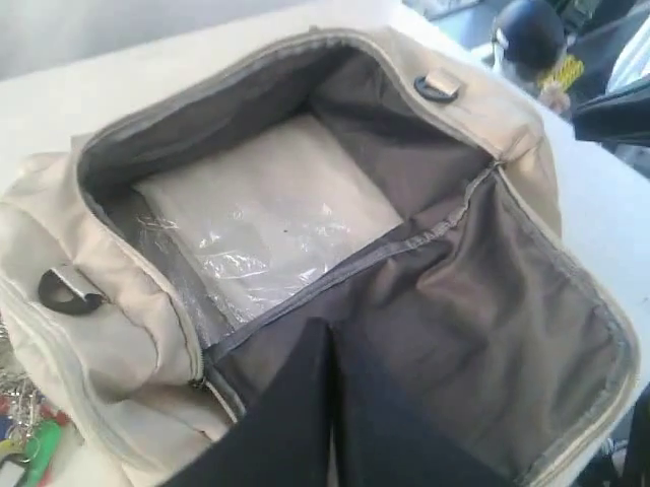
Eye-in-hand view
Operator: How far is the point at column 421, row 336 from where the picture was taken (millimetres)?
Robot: 424
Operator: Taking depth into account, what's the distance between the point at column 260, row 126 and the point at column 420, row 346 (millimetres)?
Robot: 296
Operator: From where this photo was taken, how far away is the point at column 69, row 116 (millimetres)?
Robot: 609
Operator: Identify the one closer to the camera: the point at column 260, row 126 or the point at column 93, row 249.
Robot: point at column 93, row 249
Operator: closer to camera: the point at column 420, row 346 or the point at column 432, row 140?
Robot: point at column 420, row 346
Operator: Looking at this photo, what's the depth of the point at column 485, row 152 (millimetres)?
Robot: 451
